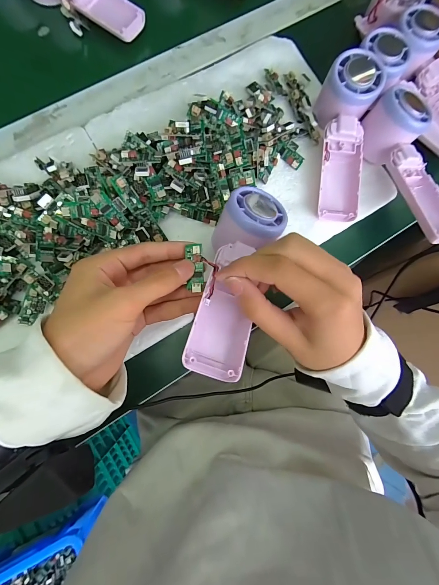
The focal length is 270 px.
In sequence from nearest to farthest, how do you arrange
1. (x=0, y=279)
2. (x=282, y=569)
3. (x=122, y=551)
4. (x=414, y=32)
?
(x=282, y=569), (x=122, y=551), (x=0, y=279), (x=414, y=32)

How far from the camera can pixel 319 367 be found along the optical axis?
0.709ft

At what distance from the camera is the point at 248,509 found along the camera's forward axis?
23.9 cm

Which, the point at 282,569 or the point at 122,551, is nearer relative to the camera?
the point at 282,569

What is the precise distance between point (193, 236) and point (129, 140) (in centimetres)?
10.9

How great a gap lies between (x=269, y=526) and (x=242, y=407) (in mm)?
161

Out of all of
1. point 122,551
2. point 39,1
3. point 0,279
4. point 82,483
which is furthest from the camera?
point 82,483

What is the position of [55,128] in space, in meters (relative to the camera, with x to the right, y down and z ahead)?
(-0.187, -0.187, 0.313)

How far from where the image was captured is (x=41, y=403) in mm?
159

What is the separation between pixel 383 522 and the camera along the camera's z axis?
229 mm

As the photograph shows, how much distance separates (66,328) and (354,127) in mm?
332

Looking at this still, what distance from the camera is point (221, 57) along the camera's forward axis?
0.337 metres

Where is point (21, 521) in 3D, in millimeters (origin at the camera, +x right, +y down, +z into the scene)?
(-387, 449, 537)

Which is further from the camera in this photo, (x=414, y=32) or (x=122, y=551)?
(x=414, y=32)

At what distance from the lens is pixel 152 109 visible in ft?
1.020

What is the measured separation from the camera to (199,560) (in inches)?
7.81

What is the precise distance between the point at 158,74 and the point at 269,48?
0.138m

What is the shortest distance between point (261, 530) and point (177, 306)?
0.198m

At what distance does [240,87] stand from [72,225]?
0.248 meters

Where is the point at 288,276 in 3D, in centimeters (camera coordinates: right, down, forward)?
(4.5, -1.0, 17.6)

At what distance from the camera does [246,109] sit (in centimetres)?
29.3

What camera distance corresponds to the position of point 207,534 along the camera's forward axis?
215 mm

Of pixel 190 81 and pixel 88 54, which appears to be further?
pixel 88 54
